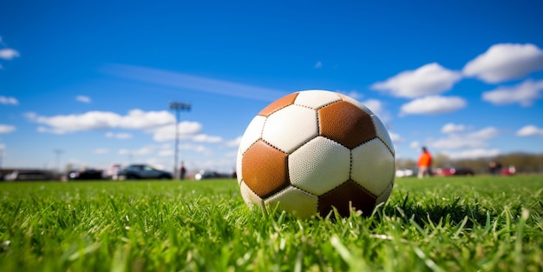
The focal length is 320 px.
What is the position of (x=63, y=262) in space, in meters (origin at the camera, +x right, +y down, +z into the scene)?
(-0.86, 0.52, 1.34)

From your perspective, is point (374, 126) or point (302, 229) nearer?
point (302, 229)

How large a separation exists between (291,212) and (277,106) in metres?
0.86

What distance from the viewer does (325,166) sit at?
2.33 metres

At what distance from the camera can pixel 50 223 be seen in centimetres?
244

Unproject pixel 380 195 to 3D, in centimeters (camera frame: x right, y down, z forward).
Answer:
(86, 47, 256)

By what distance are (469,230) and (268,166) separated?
4.78 ft

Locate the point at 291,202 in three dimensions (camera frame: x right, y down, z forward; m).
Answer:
(0.15, 0.49, 2.41)

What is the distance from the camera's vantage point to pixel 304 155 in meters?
2.34

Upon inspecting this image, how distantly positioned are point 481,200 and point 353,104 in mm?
2556

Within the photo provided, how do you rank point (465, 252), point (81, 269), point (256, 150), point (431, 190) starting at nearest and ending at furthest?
point (81, 269) < point (465, 252) < point (256, 150) < point (431, 190)

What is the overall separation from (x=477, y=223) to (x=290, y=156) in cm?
132

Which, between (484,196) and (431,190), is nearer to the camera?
(484,196)

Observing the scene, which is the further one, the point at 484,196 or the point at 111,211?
the point at 484,196

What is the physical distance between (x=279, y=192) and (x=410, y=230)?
917 mm

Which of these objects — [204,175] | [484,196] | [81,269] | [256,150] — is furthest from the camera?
[204,175]

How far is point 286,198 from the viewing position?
2.41m

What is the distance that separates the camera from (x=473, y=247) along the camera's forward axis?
162 cm

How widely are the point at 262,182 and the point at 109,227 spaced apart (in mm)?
1080

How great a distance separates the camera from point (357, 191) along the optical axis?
94.4 inches

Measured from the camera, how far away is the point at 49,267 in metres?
1.17

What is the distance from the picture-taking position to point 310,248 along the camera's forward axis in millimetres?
1585

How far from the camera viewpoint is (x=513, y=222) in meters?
2.30
